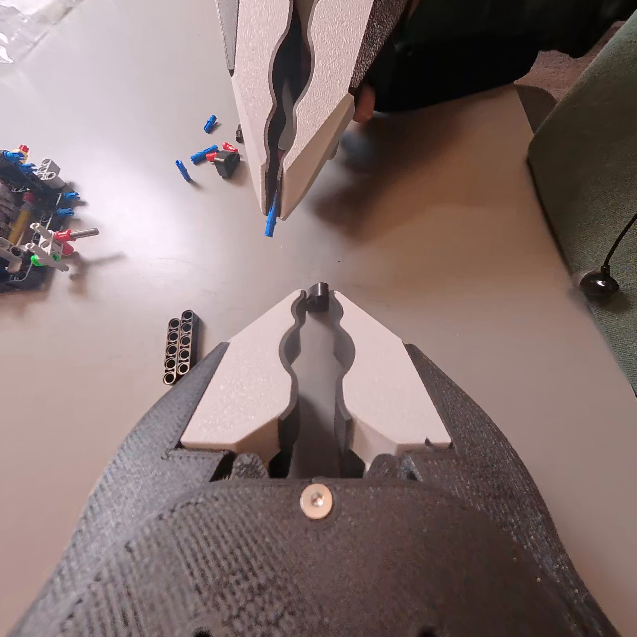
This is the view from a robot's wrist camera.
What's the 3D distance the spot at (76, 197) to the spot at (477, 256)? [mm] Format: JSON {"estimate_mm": 293}
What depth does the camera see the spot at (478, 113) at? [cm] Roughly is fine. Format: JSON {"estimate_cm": 23}
